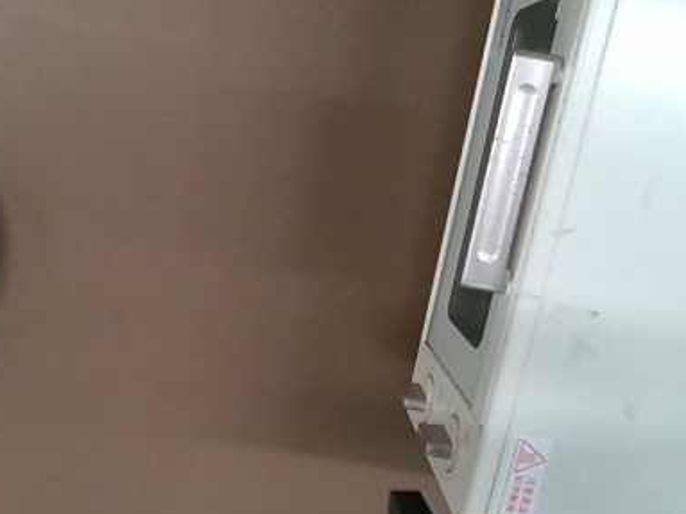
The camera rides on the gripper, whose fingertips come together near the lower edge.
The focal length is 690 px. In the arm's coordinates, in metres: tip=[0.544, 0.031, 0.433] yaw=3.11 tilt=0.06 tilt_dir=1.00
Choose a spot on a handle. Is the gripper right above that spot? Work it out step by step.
Handle: pixel (532, 72)
Where the gripper would land: (246, 226)
Gap right in the image ~ 0.161 m
Gap up in the image ~ 0.107 m
Image right, in the arm's axes = (cos(yaw), sin(yaw)) = (cos(3.11), sin(3.11)) = (-1.000, 0.032)
Image up, in the arm's axes = (-sin(yaw), cos(yaw)) = (-0.032, -1.000)
Move = gap right * image right + gap up * image up = 0.161 * (-1.000, 0.032) + 0.107 * (-0.032, -1.000) = (-0.164, -0.102) m
Goal = tip + move = (0.544, 0.031) + (-0.164, -0.102) = (0.380, -0.071) m
Length of the move = sqrt((-0.164)**2 + (-0.102)**2) = 0.193 m
Lined up (within 0.02 m)? 0.193 >= 0.02, so no
